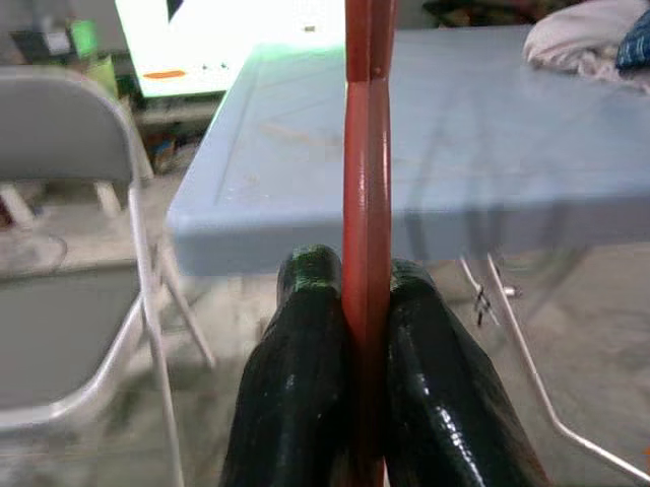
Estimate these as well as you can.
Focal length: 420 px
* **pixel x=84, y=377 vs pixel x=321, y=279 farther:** Pixel x=84, y=377.
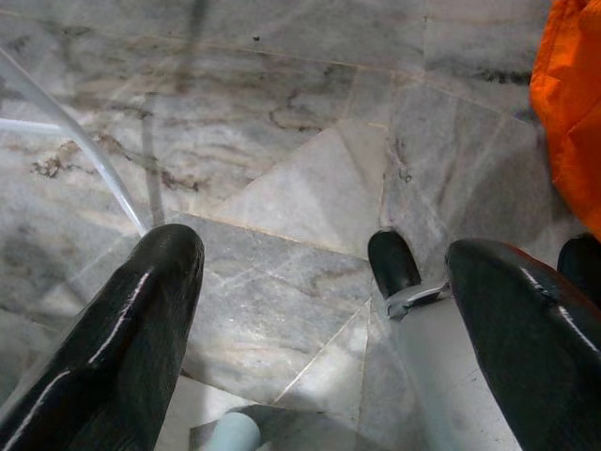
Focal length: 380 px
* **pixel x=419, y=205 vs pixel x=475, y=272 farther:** Pixel x=419, y=205.
